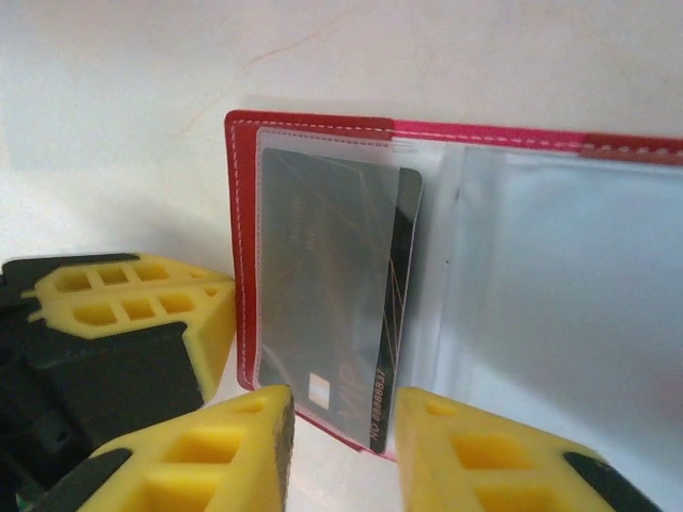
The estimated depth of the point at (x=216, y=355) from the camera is 5 inches.
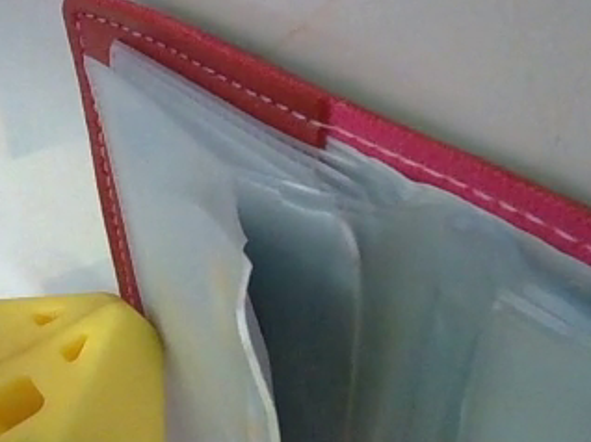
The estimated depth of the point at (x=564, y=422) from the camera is 3 inches.
